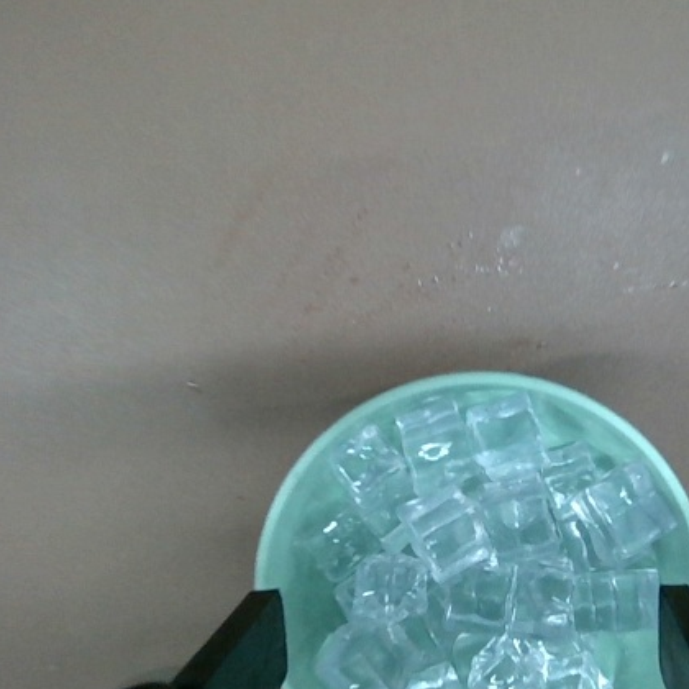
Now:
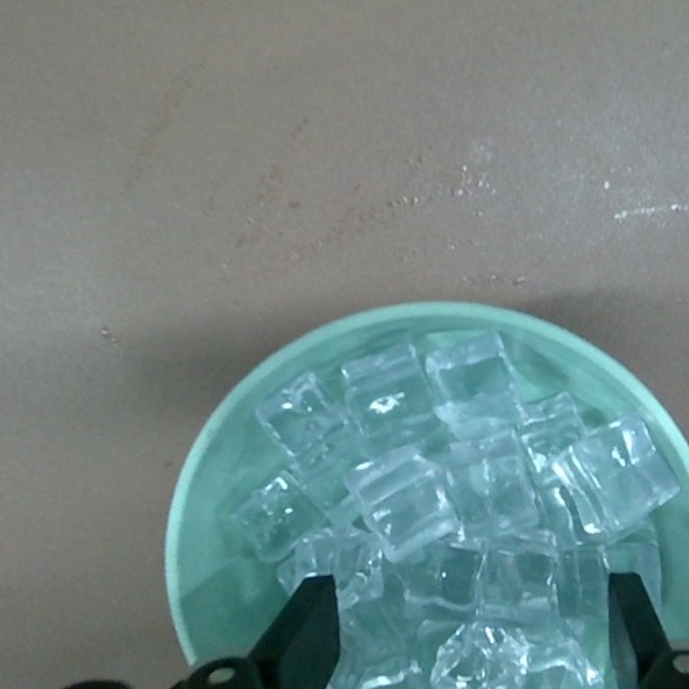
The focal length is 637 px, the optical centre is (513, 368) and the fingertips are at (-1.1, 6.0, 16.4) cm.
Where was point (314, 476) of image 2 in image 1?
[373, 510]
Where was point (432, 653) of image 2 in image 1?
[467, 662]
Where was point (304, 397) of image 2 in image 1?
[366, 444]
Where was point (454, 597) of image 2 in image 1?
[487, 614]
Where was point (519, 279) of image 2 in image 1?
[542, 343]
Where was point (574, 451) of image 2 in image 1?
[590, 492]
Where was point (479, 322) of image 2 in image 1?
[509, 386]
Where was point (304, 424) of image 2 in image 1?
[366, 466]
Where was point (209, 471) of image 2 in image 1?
[291, 506]
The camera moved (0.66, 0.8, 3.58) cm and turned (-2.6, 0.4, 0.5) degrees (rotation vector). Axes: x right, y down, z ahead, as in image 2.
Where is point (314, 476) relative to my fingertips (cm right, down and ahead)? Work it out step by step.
Same point in image 1: (373, 510)
Lens distortion: small
With the camera's turn undone = (373, 510) rotated by (2.6, -0.4, -0.5) degrees = (371, 481)
Parallax in x = 371 - 314 = 57 px
Pixels from centre = 371 - 513 = -142 px
Depth = (focal length * move right - pixels from centre * move ahead) / parallax = (637 * 0.66 - (-142) * 3.58) / 57 = (420.42 - (-508.36)) / 57 = 928.78 / 57 = 16.3 cm
Right of the camera = (x - centre x) * depth / focal length = (314 - 513) * 16.3 / 637 = -5.1 cm
Down from the camera = (y - centre y) * depth / focal length = (476 - 368) * 16.3 / 637 = 2.8 cm
From the fingertips = (right, down, depth) - fingertips = (-5.1, 2.8, 16.3) - (-1.1, 6.0, 16.4) = (-4.0, -3.2, -0.1) cm
Would closing now pinch that exact spot? no
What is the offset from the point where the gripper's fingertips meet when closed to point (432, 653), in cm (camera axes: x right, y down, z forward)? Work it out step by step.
Same point in image 1: (467, 662)
Lens distortion: small
With the camera's turn undone = (467, 662) rotated by (2.6, -0.4, -0.5) degrees = (466, 628)
Parallax in x = 466 - 432 = 34 px
Pixels from centre = 466 - 513 = -47 px
Depth = (focal length * move right - pixels from centre * move ahead) / parallax = (637 * 0.66 - (-47) * 3.58) / 34 = (420.42 - (-168.26)) / 34 = 588.68 / 34 = 17.3 cm
Right of the camera = (x - centre x) * depth / focal length = (432 - 513) * 17.3 / 637 = -2.2 cm
Down from the camera = (y - centre y) * depth / focal length = (653 - 368) * 17.3 / 637 = 7.7 cm
From the fingertips = (right, down, depth) - fingertips = (-2.2, 7.7, 17.3) - (-1.1, 6.0, 16.4) = (-1.1, 1.7, 0.9) cm
Would closing now pinch that exact spot? no
